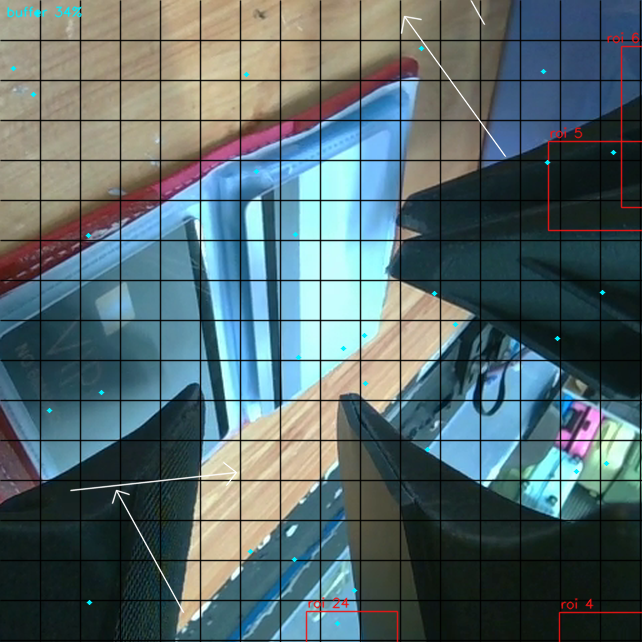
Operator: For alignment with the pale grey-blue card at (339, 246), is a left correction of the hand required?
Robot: nope
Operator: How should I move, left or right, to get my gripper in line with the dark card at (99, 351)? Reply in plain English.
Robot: With the gripper as reference, the dark card at (99, 351) sits to the left.
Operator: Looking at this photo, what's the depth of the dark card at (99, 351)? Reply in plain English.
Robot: The distance from the camera to the dark card at (99, 351) comes out to 13.0 cm.
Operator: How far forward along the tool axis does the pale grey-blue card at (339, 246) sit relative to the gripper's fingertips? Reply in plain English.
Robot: Along the tool axis, the pale grey-blue card at (339, 246) sits beyond the tool tip by 5.3 cm.
